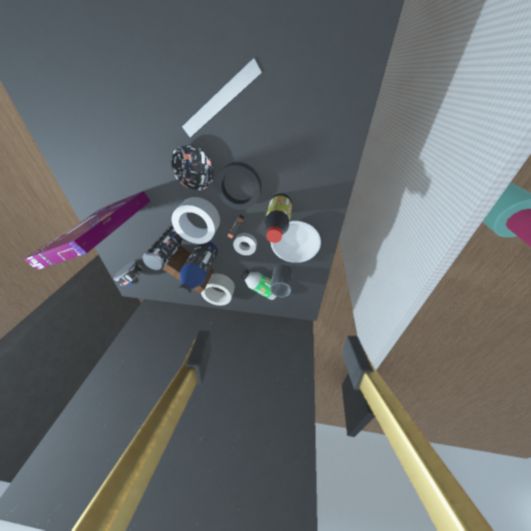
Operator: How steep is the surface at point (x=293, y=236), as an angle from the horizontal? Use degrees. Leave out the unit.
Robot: 0
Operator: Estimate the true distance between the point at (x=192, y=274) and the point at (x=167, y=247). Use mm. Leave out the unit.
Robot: 94
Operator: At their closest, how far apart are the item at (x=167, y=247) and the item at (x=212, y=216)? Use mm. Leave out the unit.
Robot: 20
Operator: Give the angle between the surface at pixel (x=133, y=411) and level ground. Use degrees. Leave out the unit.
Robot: 90
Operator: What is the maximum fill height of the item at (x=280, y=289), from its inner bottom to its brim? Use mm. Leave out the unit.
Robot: 72
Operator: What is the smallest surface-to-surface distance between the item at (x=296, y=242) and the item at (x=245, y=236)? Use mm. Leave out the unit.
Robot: 54
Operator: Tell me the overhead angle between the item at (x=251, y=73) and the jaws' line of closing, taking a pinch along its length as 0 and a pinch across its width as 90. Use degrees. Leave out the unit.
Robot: 36
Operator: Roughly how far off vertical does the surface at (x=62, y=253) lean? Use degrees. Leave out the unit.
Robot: 90
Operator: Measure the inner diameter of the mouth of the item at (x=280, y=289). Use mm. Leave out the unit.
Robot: 51
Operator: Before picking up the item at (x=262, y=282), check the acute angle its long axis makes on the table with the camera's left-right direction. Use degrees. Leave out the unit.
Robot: 34
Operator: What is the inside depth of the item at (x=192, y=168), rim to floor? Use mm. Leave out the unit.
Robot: 25
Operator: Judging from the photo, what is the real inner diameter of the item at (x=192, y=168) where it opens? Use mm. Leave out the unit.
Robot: 92
